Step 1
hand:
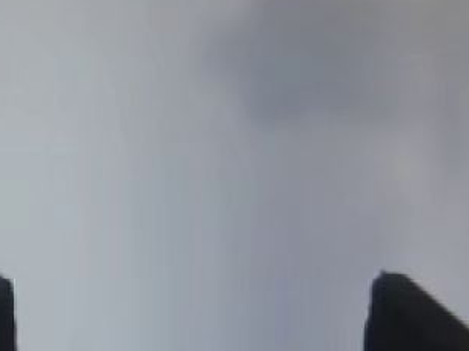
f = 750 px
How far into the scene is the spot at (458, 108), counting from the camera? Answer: About 35.8 cm from the camera.
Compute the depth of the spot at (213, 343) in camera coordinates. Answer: Its depth is about 33.3 cm.
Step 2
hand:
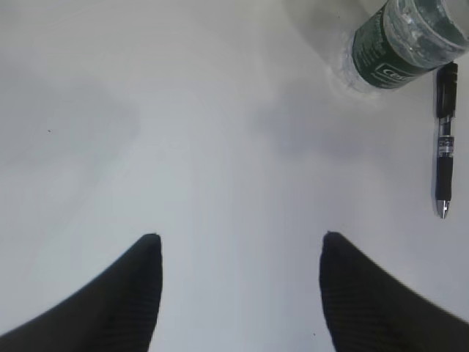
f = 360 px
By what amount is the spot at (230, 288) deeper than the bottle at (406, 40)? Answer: Looks like 7.4 cm.
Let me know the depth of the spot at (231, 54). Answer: Around 31.9 cm.
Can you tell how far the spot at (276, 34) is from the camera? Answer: Around 32.3 cm.
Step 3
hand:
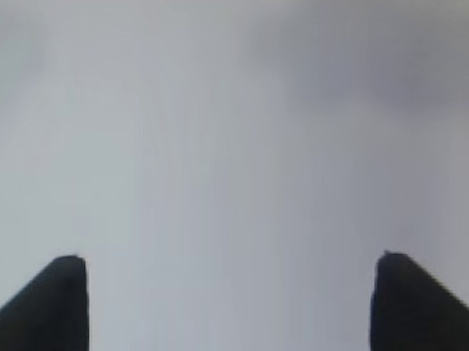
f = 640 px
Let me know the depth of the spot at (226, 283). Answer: Approximately 31.3 cm.
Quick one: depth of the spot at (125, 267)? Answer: Close to 30.8 cm.
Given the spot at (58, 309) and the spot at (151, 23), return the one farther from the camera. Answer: It's the spot at (151, 23).
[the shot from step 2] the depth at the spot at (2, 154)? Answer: 29.9 cm.
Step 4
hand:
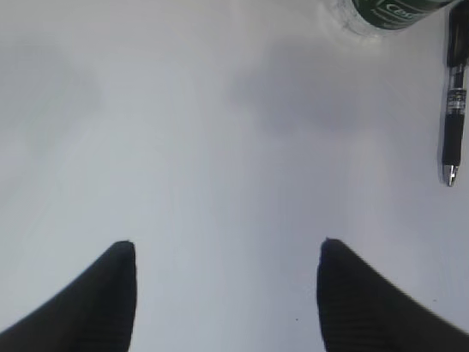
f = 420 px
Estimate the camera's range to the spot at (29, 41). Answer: About 28.4 cm.
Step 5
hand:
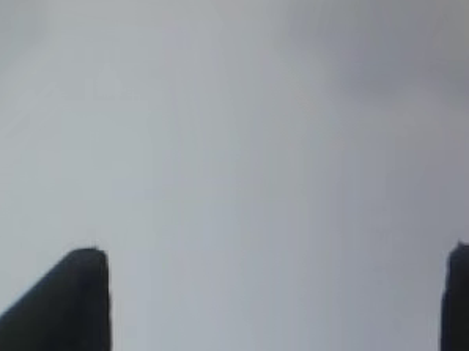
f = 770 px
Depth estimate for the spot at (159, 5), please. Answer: Around 31.2 cm.
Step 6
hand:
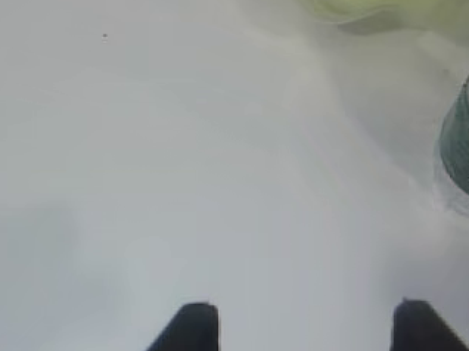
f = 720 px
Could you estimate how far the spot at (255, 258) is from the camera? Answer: I'd estimate 36.6 cm.
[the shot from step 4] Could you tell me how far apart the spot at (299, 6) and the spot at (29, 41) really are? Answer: Just about 19.3 cm.
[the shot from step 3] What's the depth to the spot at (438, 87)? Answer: It's 32.1 cm away.
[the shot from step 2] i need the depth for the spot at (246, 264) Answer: Depth: 30.9 cm.
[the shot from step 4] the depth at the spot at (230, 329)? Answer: The depth is 31.2 cm.
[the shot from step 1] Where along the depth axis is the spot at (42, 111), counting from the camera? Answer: Its depth is about 32.1 cm.
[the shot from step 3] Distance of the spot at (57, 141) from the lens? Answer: That's 30.3 cm.
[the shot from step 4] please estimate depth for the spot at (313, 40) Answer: Depth: 31.1 cm.
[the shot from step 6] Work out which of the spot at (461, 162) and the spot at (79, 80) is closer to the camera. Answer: Looks like the spot at (461, 162).
